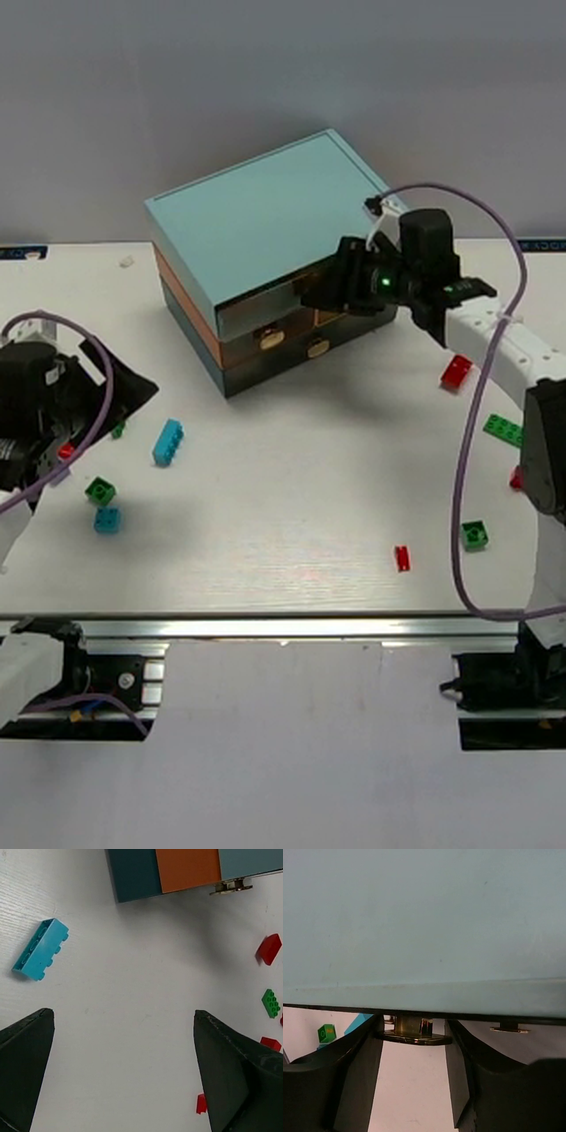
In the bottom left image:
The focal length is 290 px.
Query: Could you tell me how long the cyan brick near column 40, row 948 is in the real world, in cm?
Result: 6.4
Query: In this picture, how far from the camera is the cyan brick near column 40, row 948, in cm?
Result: 28.3
